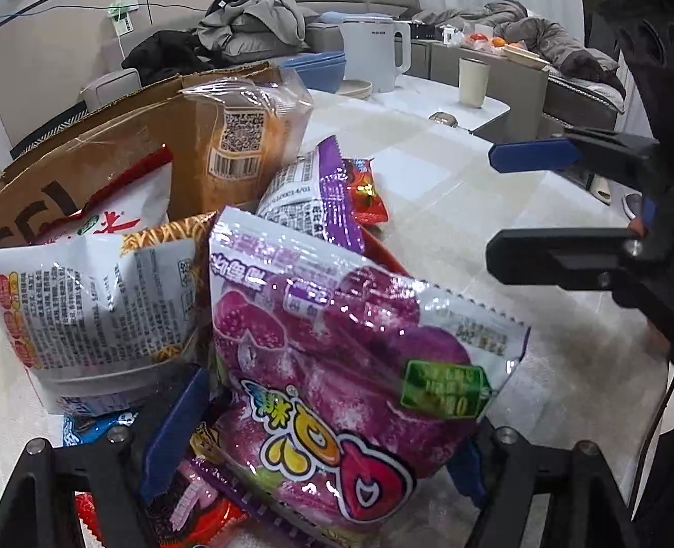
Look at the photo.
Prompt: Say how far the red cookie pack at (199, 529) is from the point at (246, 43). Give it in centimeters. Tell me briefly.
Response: Looks like 200.9 cm.

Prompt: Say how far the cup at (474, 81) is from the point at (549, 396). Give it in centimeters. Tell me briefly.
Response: Looks like 97.5 cm.

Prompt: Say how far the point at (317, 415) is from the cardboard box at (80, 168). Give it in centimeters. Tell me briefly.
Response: Looks like 17.1 cm.

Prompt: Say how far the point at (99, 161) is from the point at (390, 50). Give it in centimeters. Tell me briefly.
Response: Looks like 96.8 cm.

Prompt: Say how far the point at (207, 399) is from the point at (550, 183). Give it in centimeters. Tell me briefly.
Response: Looks like 35.5 cm.

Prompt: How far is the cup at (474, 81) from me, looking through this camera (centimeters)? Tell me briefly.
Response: Close to 78.0 cm.

